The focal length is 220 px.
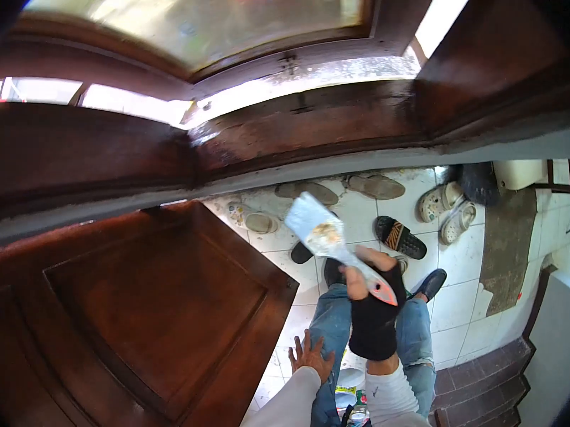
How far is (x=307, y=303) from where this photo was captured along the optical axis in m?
1.040

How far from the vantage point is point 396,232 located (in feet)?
2.704

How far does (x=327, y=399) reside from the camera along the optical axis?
425 mm

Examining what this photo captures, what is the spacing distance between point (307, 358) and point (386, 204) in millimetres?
688

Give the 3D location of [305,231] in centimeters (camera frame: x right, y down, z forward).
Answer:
(3.1, 2.7, 32.9)

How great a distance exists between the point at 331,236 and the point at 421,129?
8.21 inches

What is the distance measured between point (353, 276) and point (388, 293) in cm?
5.1

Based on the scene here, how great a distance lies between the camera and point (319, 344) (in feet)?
1.810

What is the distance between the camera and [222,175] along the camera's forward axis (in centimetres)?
36.4

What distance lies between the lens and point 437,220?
2.718 feet

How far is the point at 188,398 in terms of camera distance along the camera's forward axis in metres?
0.258

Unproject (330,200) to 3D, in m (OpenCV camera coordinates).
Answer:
(0.187, -0.056, 0.902)

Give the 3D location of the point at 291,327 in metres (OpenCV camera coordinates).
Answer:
(0.036, 0.606, 1.061)

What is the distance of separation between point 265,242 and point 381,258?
0.806 m

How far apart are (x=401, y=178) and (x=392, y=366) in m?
0.789

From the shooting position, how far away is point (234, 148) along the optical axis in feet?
1.081

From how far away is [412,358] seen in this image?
48.4cm
